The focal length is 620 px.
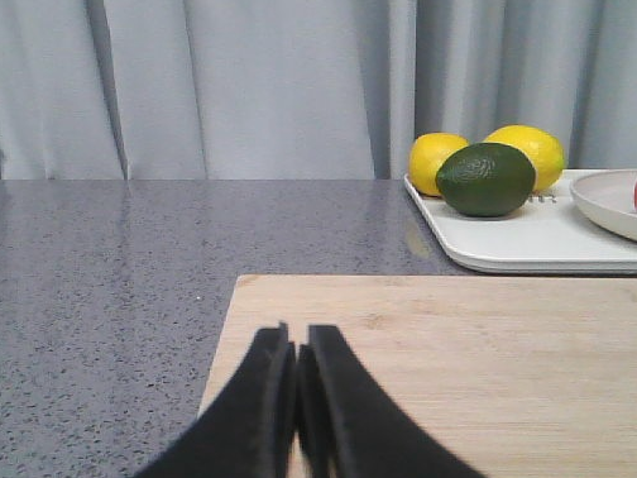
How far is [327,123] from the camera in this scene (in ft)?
2.25

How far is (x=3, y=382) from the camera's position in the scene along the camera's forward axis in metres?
0.30

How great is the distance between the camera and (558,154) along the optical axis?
1.982 feet

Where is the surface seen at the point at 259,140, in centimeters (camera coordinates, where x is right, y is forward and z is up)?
(-6.6, 69.1, 11.0)

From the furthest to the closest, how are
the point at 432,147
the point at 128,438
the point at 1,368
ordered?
1. the point at 432,147
2. the point at 1,368
3. the point at 128,438

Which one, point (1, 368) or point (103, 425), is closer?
point (103, 425)

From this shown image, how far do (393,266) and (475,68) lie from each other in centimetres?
34.5

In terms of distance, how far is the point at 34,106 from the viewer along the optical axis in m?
0.66

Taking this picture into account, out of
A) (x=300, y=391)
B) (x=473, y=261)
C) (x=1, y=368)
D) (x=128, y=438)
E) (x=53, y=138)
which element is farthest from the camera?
(x=53, y=138)

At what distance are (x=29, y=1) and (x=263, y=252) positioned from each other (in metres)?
0.38

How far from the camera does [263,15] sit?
64.6 cm

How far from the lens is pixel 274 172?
0.70 meters

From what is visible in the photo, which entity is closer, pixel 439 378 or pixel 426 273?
pixel 439 378

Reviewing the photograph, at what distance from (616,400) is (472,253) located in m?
0.21

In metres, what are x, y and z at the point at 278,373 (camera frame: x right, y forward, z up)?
(-0.006, 0.099, -0.021)

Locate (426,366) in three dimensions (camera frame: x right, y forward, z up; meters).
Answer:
(0.050, 0.294, -0.059)

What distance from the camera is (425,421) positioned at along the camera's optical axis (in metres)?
0.25

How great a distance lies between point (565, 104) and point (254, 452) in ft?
2.33

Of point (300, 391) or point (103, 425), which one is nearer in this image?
point (300, 391)

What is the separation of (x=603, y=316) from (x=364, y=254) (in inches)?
7.02

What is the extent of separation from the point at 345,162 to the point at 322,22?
0.15 m

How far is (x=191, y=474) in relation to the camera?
0.228 ft

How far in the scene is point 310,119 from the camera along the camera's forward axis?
68.4 cm
